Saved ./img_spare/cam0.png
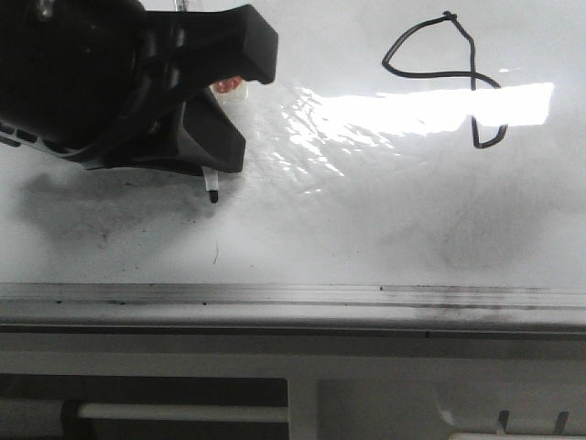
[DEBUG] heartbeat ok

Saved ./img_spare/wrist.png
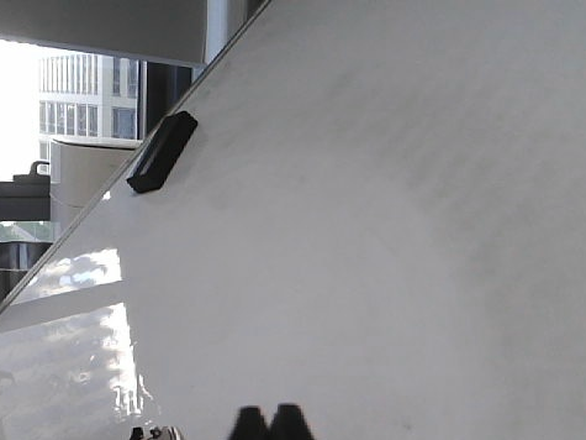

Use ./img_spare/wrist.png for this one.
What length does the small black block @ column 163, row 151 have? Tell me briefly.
Probably 12.1 centimetres.

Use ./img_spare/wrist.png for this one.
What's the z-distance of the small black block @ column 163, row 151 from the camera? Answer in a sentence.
I'd estimate 76.4 centimetres.

